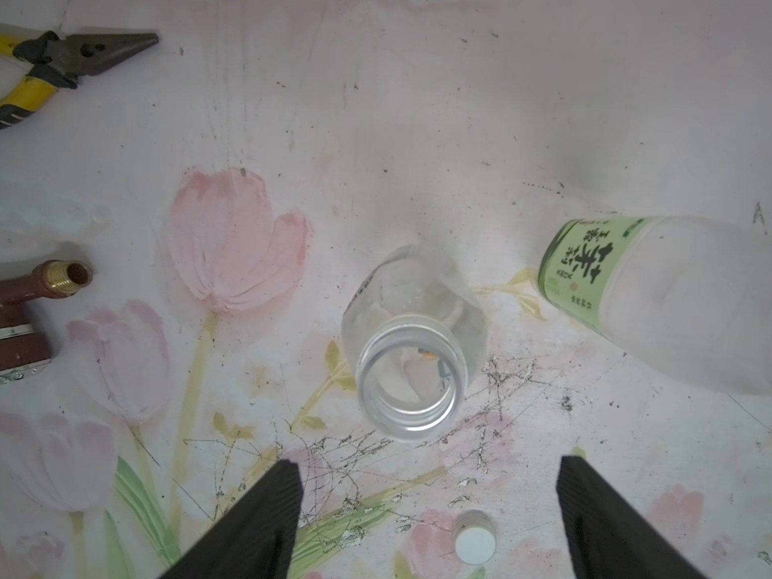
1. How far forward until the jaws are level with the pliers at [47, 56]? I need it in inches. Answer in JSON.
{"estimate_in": 8.3}
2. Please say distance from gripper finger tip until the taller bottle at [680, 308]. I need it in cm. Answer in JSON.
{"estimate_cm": 10.1}
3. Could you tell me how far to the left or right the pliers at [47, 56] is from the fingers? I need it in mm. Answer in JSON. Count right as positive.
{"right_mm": -264}
